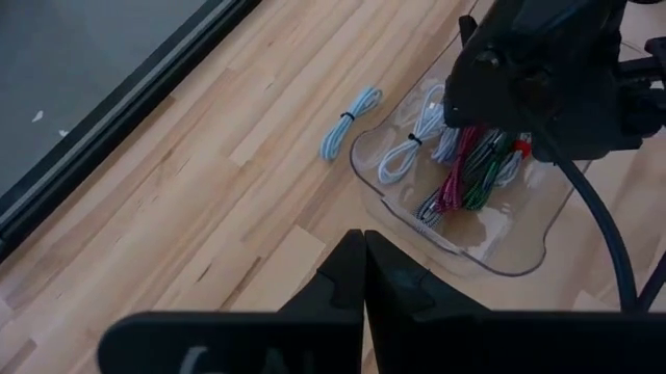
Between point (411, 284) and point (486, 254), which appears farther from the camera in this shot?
point (486, 254)

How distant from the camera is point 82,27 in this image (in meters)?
1.726

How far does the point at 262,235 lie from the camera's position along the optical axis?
0.372 meters

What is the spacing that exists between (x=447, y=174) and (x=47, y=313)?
0.458 meters

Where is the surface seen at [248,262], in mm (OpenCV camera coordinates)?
(-94, 78, 362)

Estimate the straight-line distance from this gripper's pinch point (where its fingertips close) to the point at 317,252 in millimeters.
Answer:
258

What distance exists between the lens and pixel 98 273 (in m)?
0.368

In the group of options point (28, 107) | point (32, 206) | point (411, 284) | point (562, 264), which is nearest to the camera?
point (411, 284)

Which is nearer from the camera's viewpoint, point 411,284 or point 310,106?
point 411,284

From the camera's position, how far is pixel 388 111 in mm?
418

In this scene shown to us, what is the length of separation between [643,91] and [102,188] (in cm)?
52.4

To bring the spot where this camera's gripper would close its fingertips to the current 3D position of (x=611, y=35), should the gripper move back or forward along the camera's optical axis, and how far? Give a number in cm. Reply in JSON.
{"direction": "forward", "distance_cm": 9.2}

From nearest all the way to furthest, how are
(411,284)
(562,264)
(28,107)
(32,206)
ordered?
(411,284), (562,264), (32,206), (28,107)

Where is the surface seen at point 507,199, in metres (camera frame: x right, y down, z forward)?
(0.189, 0.011, 0.369)

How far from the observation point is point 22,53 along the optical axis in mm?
1685

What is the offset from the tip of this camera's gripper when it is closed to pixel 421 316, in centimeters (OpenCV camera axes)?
(0.5, 0.3, -5.1)

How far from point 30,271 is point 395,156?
0.433m

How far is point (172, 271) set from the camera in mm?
364

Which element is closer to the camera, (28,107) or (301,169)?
(301,169)

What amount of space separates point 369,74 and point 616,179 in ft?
1.016

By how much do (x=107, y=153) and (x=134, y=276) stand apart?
166 millimetres

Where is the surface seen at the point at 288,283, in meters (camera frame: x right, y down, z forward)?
(-0.049, 0.097, 0.352)

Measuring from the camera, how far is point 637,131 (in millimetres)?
217

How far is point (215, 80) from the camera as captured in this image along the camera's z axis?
45.3 cm

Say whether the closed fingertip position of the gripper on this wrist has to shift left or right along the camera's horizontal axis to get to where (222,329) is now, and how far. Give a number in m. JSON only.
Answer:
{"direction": "left", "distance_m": 0.022}

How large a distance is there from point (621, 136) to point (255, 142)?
1.139 ft

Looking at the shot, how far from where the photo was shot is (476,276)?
34.3cm
